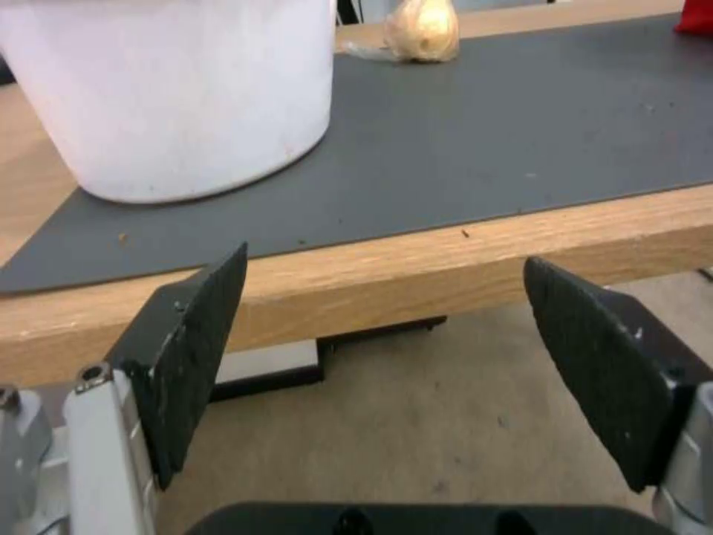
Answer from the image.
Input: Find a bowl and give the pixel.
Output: x=171, y=96
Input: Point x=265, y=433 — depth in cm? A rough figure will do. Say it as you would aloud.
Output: One hundred four centimetres.
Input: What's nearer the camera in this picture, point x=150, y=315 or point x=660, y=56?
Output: Point x=150, y=315.
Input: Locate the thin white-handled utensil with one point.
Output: Not in the image.
